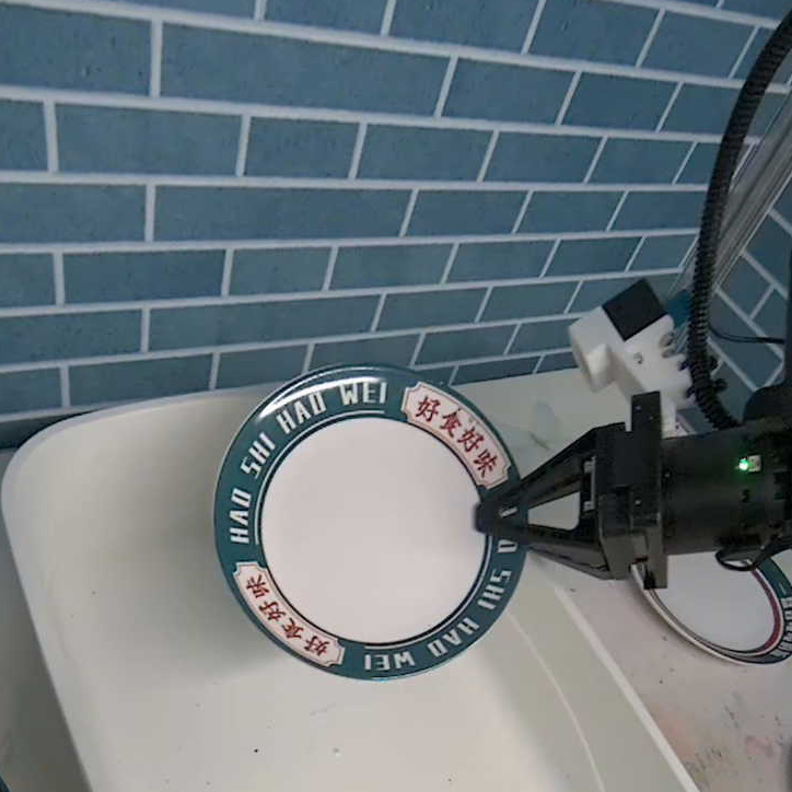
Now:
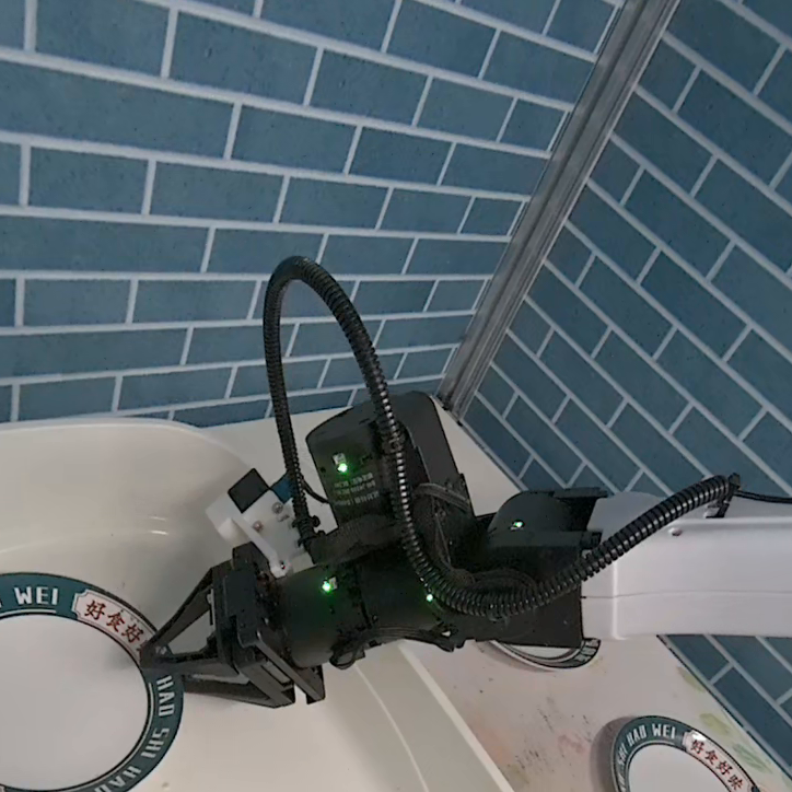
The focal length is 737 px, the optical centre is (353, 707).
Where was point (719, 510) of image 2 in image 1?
moved
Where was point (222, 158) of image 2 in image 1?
[433, 115]
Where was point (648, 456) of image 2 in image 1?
out of view
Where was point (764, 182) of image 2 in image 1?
out of view
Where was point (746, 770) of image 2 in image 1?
out of view
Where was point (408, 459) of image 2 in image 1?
moved
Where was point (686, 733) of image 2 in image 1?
out of view
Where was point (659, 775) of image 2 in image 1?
out of view
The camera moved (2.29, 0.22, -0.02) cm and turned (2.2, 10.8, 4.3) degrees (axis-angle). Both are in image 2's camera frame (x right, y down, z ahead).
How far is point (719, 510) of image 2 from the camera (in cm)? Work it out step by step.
Match in image 1: it moved, so can't triangulate
Depth by eye ~ 35.2 cm
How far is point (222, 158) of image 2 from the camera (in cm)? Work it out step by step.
Match in image 1: (433, 115)
Lens distortion: small, but non-square pixels can throw off triangulation
Depth by eye ~ 55.9 cm
